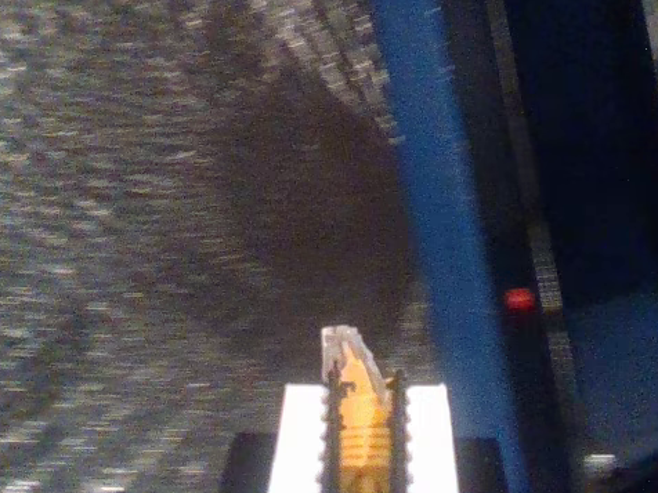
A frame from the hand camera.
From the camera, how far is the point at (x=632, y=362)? Approximately 0.48 m
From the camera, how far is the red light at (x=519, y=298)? Approximately 0.46 m
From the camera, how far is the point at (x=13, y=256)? Approximately 0.30 m
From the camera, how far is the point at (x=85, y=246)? Approximately 0.31 m
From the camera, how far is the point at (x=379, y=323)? Approximately 0.38 m
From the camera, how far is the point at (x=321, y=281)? Approximately 0.36 m
